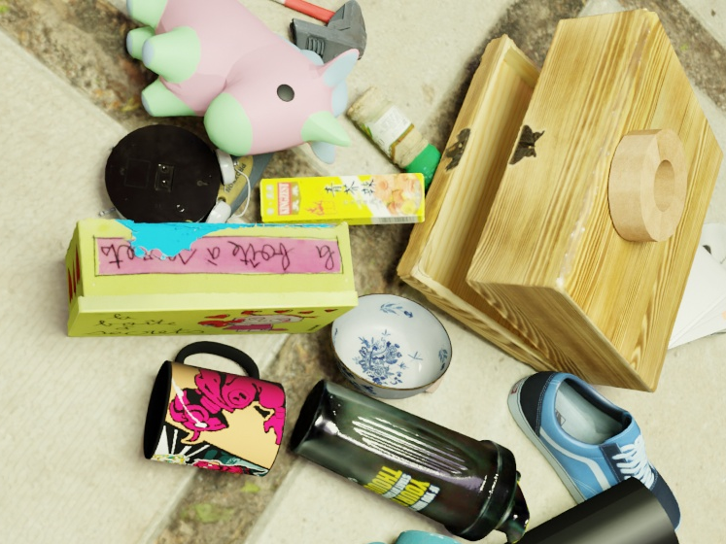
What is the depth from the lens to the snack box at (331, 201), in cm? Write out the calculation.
Edges: (260, 201), (424, 197)
True size across the view: about 15.0 cm
Size in the image = sqrt((424 - 260)^2 + (201 - 197)^2) = 164 px
Focal length: about 890 px
Distance = focal length * true size / size in the image = 890 * 15.0 / 164 = 81.4 cm
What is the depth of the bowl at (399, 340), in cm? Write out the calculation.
Edges: (331, 346), (451, 346)
True size across the view: about 10.9 cm
Size in the image = 451 - 331 = 120 px
Distance = focal length * true size / size in the image = 890 * 10.9 / 120 = 80.8 cm
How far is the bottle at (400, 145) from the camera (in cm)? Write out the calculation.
Edges: (357, 98), (434, 176)
True size across the view: about 10.7 cm
Size in the image = sqrt((434 - 357)^2 + (176 - 98)^2) = 110 px
Distance = focal length * true size / size in the image = 890 * 10.7 / 110 = 86.6 cm
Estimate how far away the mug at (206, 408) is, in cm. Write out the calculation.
Edges: (148, 408), (286, 408)
True size across the view: about 11.7 cm
Size in the image = 286 - 148 = 138 px
Distance = focal length * true size / size in the image = 890 * 11.7 / 138 = 75.5 cm
